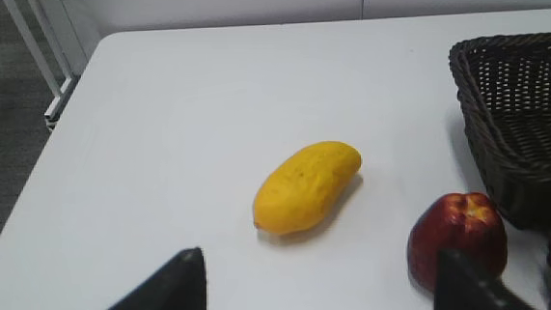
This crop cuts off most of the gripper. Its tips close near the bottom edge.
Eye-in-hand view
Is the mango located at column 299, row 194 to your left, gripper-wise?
Yes
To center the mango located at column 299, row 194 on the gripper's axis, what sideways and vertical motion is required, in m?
left: 0.013, down: 0.106
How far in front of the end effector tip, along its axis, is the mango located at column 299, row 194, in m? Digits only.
0.277
